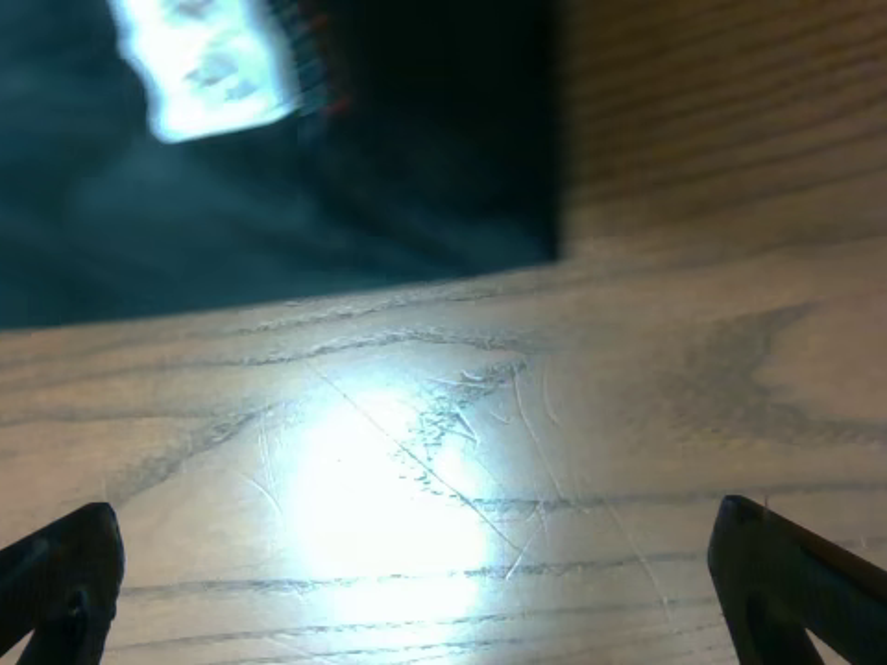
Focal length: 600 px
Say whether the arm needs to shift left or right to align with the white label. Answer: left
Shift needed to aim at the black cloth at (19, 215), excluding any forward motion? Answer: Correction is 117mm to the left and 29mm up.
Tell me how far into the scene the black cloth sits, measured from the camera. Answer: I'd say 177mm.
